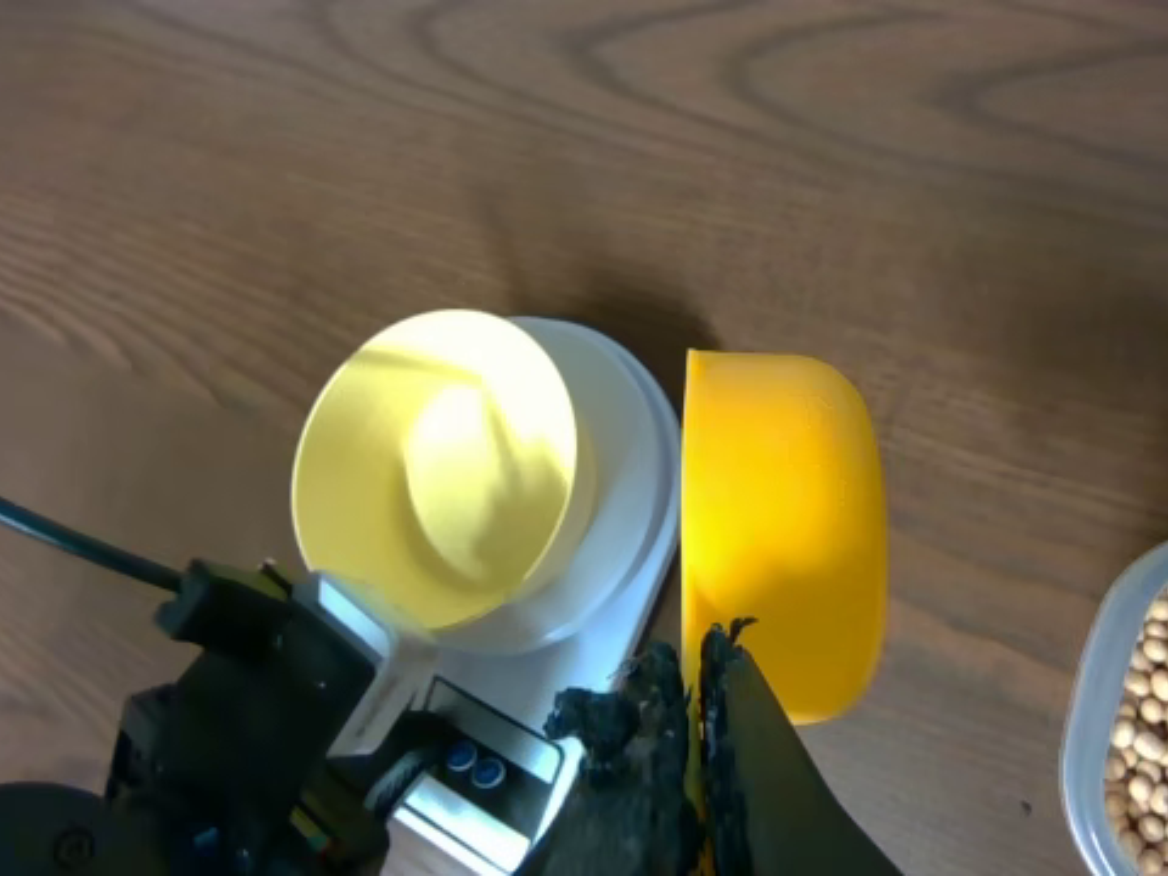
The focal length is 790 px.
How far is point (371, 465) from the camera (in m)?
0.326
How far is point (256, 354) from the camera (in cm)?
43.5
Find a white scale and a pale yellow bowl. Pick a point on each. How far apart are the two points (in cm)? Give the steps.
White scale: at (485, 823), depth ≈ 31.5 cm
Pale yellow bowl: at (441, 465), depth ≈ 33.2 cm
Offset in the image plane ≈ 14.5 cm
Depth offset = 33.2 − 31.5 = 1.7 cm
Total distance = √(offset in the image plane² + depth offset²) = √(14.5² + 1.7²) = 14.6 cm
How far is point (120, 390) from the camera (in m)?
0.459
